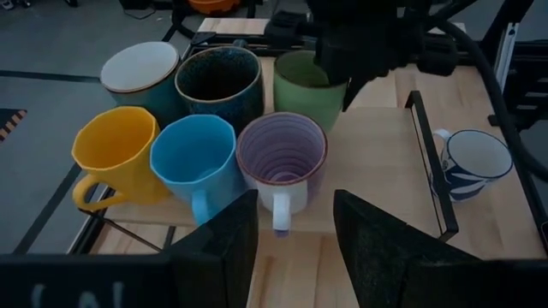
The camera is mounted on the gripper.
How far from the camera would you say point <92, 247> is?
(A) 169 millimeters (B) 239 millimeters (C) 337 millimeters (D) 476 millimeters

(D) 476 millimeters

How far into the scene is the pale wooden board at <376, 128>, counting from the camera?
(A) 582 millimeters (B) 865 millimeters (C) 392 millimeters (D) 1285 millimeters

(C) 392 millimeters

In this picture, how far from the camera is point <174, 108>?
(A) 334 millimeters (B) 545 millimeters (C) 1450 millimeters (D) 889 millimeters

(A) 334 millimeters

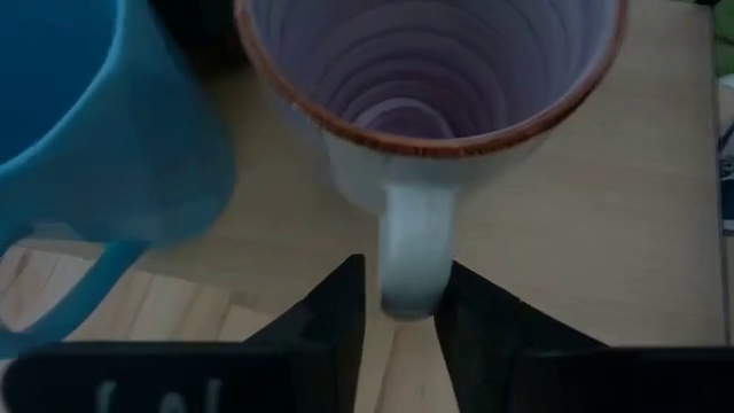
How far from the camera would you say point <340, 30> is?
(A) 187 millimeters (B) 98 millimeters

(B) 98 millimeters

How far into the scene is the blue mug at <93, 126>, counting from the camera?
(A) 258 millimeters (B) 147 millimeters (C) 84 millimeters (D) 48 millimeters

(C) 84 millimeters

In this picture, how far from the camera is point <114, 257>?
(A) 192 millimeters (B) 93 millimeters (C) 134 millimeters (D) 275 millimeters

(C) 134 millimeters

